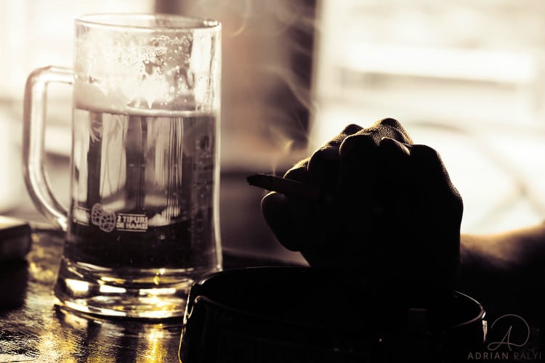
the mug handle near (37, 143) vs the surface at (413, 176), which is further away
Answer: The mug handle near (37, 143)
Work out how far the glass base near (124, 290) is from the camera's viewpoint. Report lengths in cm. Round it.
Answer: 67cm
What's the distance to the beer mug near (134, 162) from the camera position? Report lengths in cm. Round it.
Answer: 66cm
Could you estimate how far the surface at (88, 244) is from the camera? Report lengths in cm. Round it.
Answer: 67cm
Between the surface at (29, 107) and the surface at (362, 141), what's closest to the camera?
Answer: The surface at (362, 141)
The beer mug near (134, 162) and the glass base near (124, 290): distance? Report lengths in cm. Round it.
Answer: 8cm
